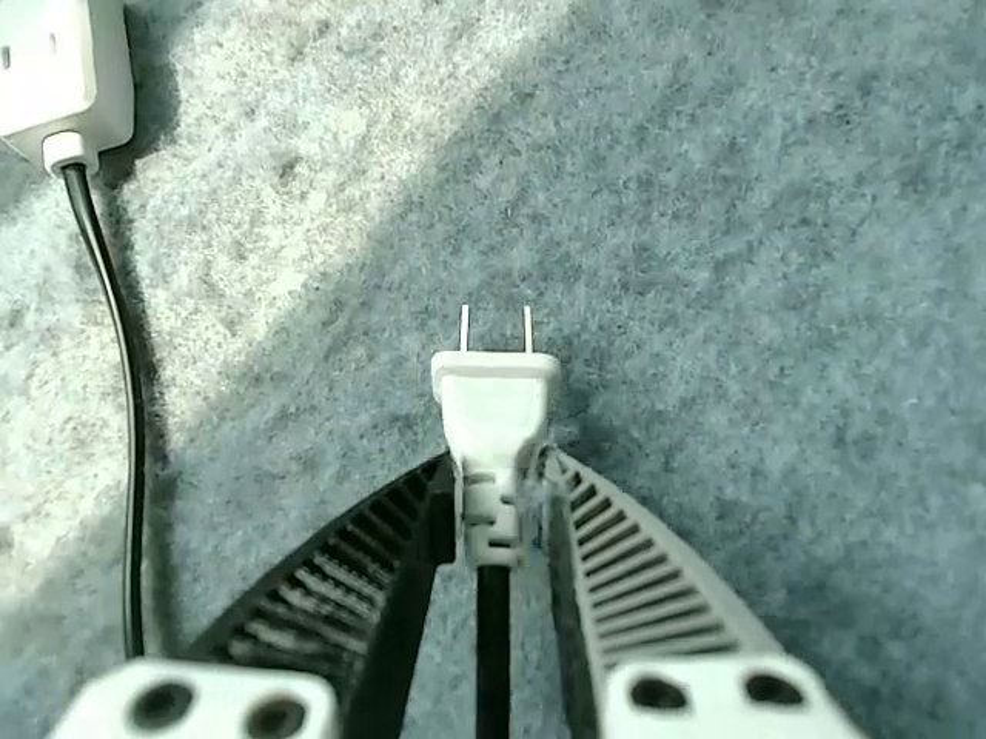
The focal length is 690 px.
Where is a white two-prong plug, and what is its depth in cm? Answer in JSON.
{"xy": [493, 404], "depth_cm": 12.8}
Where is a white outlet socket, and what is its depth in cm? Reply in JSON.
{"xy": [60, 74], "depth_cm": 16.9}
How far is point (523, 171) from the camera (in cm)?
16.8
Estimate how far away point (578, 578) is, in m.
0.095
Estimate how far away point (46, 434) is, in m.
0.162
